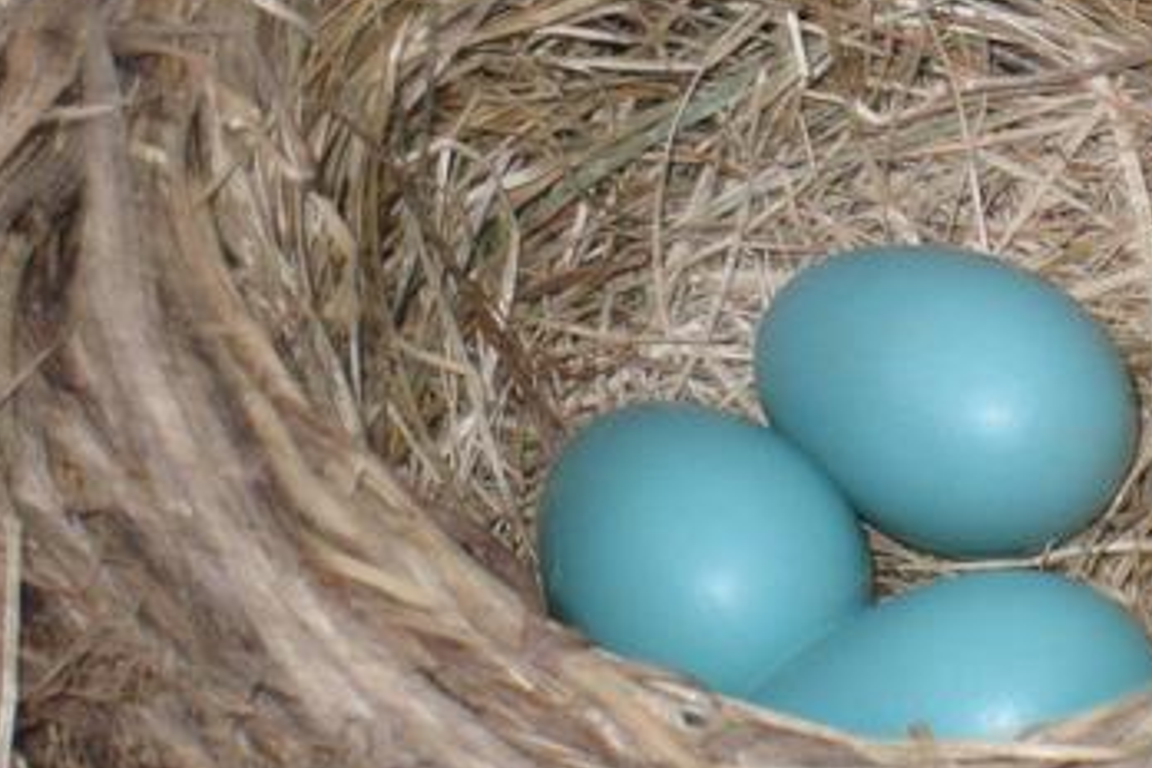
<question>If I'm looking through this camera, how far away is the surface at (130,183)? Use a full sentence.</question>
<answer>From where the picture was taken, the surface at (130,183) is about 24.8 cm away.</answer>
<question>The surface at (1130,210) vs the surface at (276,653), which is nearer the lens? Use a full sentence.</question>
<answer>Between the surface at (1130,210) and the surface at (276,653), the one that comes first in depth is the surface at (276,653).</answer>
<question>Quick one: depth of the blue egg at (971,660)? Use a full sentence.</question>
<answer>From the lens, the blue egg at (971,660) is about 25.5 cm away.</answer>
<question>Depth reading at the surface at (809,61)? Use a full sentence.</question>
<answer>The camera is separated from the surface at (809,61) by 30.2 cm.</answer>
